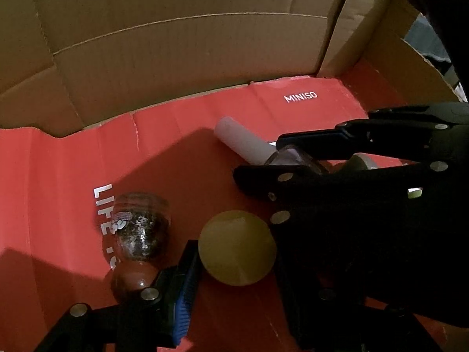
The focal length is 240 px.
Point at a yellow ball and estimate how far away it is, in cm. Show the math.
Position in the image: (237, 246)
Edge pixels: (221, 212), (251, 283)
Span in pixels = sqrt((251 - 221)^2 + (283 - 212)^2) = 77 px
Physical span: about 3.6 cm
Depth = focal length * physical span / span in pixels = 240 * 3.6 / 77 = 11.2 cm
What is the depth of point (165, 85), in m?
0.16
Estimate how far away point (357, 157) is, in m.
0.12
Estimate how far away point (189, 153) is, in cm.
15.5
